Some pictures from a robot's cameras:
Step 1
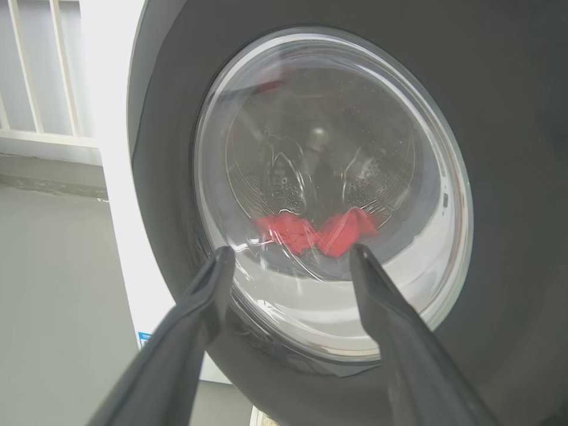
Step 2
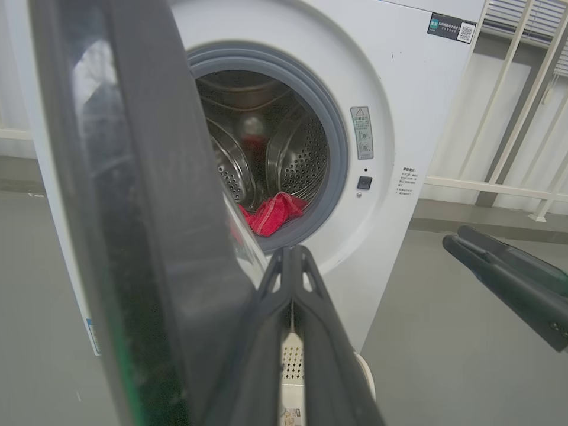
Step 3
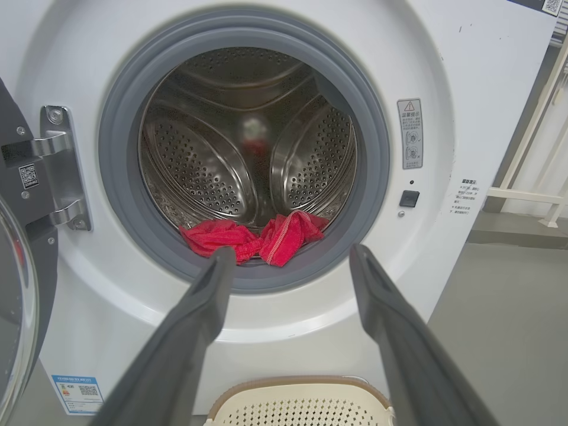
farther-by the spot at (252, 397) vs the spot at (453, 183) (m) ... 0.113
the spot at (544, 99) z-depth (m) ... 1.241
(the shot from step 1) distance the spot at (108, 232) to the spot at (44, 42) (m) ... 0.848
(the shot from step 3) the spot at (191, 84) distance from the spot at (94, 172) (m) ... 0.369
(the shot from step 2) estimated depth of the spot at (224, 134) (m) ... 0.804
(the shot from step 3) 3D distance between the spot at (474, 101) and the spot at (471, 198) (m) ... 0.121
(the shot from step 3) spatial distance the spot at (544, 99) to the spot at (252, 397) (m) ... 1.671
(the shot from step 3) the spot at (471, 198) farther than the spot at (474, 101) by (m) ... 0.051
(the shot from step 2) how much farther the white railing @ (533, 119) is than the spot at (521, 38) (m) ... 0.192
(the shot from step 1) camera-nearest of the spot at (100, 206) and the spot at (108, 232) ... spot at (108, 232)
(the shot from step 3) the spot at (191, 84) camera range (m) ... 0.622
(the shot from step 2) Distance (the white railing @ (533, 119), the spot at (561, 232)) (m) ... 0.619
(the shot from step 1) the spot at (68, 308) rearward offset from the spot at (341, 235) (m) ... 0.279
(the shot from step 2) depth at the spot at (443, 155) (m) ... 1.525
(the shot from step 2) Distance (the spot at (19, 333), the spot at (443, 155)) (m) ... 1.831
